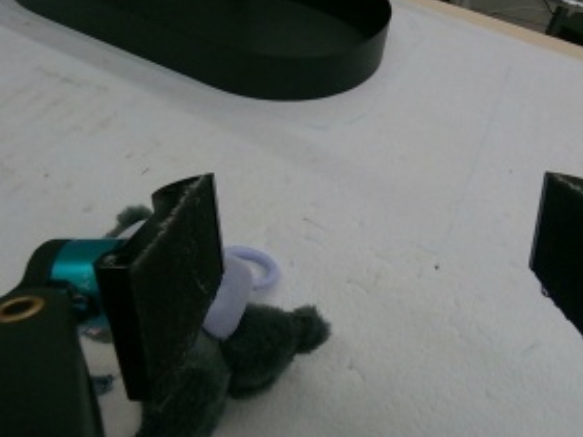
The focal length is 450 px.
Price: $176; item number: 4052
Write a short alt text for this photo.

A robot gripper's open jaws over a white surface, with a dark fuzzy plush toy partly hidden behind one jaw.

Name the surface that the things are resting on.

A white, slightly textured tabletop

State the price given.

$176

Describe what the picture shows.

Two black gripper jaws frame a white surface holding a dark grey-green plush item with a pale purple part and ring, with a dark rounded tray at the top.

Compute the depth of pixel 379,292 in camera coordinates. I need it in m.

0.191

The point near 244,342 to pixel 275,5, how far? I need it in m.

0.302

